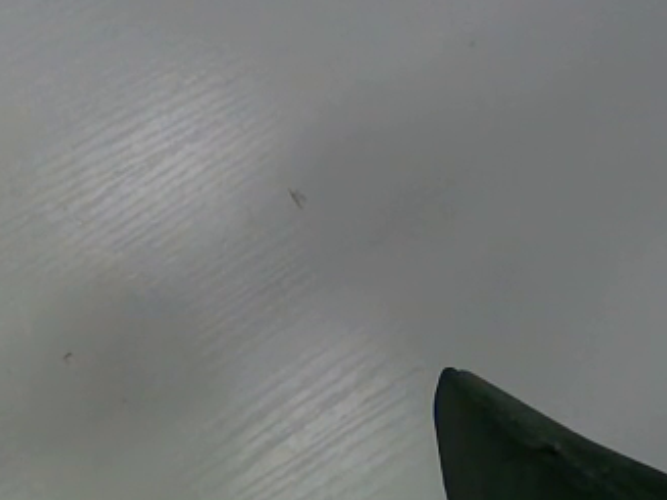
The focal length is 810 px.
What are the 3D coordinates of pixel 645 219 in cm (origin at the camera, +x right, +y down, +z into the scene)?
(11.3, -1.1, 31.1)

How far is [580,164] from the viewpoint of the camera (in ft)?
0.996

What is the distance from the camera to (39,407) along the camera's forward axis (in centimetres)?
24.4

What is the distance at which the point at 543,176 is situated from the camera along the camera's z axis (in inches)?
11.77

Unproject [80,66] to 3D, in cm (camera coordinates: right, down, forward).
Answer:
(-8.0, -5.9, 25.1)

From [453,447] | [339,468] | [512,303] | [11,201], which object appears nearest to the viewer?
[453,447]

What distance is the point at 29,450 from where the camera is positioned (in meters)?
0.242

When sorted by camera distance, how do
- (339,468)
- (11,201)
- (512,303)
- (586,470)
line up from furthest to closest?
(512,303) > (339,468) > (11,201) > (586,470)

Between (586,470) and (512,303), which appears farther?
(512,303)

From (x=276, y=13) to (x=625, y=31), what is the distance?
0.130 m

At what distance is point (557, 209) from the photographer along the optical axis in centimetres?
30.0

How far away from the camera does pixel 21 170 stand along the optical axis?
0.245 metres

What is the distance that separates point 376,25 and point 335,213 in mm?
66

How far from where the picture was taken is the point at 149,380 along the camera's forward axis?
25.5cm

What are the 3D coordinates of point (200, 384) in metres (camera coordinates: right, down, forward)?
(-0.043, 0.044, 0.259)

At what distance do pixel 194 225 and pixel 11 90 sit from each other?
0.072 metres

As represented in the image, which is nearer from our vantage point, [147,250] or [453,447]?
[453,447]

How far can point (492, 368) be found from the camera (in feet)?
0.953

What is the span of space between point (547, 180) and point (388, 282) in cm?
7.0

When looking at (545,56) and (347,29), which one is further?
(545,56)

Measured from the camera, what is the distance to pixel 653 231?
1.022 ft

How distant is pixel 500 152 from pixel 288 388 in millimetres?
112
